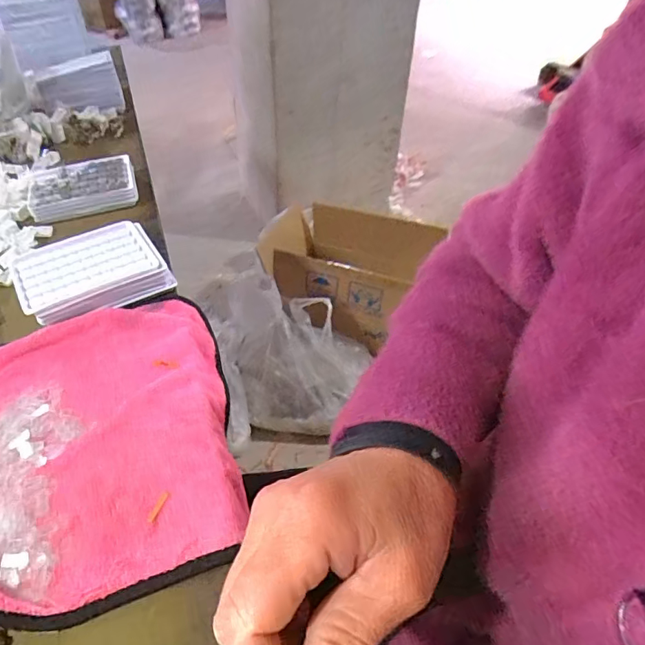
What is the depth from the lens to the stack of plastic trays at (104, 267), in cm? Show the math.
Edge pixels: (17, 297), (159, 252)
Actual size parallel to the image plane: about 15.0 cm
Size in pixels = sqrt((159 - 17)^2 + (297 - 252)^2) = 149 px
Focal length: about 490 px
Distance = focal length * actual size / size in pixels = 490 * 15.0 / 149 = 49.3 cm
